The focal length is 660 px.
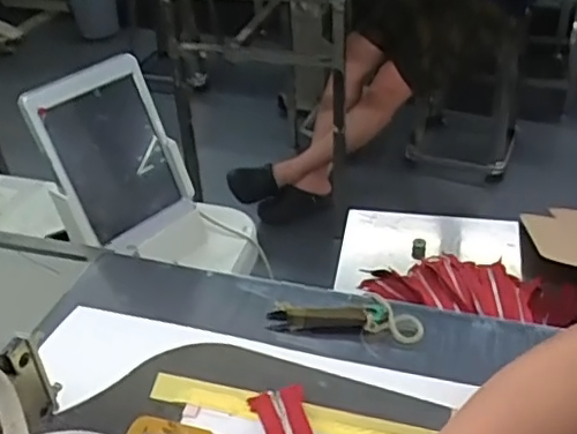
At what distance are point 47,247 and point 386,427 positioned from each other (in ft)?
1.339

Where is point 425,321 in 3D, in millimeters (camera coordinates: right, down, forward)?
(119, 91, 571)

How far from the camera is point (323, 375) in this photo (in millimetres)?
536

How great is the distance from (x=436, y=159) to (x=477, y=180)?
0.156m

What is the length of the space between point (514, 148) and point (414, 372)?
185.5 centimetres

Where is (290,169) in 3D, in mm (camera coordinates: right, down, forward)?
(6, -154, 2134)

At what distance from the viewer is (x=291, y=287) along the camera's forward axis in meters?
0.615

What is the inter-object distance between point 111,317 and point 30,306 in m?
0.097

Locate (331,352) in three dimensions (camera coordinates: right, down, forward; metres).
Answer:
(0.037, 0.114, 0.558)

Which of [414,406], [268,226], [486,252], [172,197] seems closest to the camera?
[414,406]

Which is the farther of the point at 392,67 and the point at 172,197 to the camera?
the point at 392,67

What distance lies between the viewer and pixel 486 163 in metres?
2.258

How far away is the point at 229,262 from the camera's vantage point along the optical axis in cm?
87.4

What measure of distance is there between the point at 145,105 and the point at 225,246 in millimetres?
207

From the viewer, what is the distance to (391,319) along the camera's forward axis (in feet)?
1.862

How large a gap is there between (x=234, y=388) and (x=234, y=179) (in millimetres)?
1736

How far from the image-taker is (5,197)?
1.014m

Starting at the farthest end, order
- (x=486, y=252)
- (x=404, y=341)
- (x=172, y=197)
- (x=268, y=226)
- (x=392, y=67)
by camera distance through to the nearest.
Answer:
(x=392, y=67) > (x=268, y=226) > (x=486, y=252) > (x=172, y=197) > (x=404, y=341)

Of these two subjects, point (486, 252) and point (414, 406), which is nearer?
point (414, 406)

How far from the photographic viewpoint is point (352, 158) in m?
2.166

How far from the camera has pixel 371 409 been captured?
0.512 m

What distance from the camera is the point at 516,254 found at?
116.9cm

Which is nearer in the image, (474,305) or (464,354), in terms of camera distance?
(464,354)
